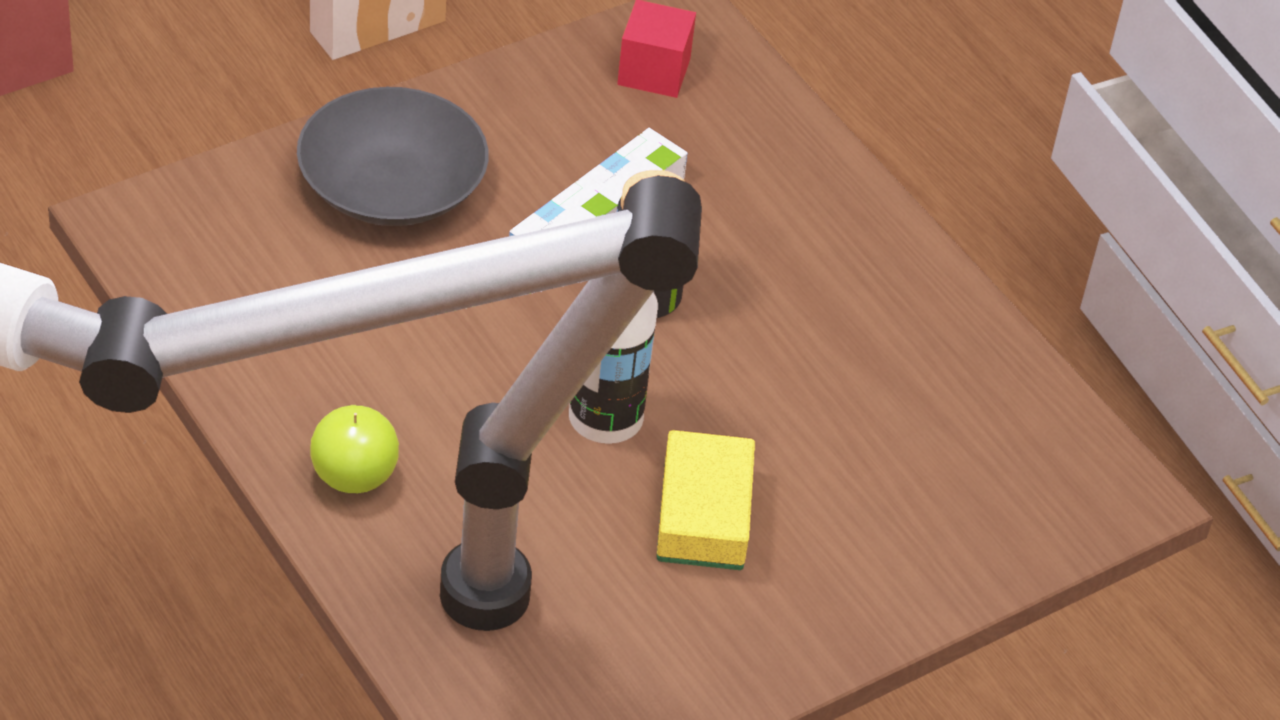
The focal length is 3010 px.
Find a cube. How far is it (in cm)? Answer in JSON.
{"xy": [656, 48], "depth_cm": 272.3}
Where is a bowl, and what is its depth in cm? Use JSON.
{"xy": [392, 155], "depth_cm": 267.2}
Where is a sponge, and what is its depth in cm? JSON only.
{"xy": [706, 500], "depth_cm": 238.5}
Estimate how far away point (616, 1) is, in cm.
419.6
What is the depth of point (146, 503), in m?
3.520
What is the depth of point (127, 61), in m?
4.031
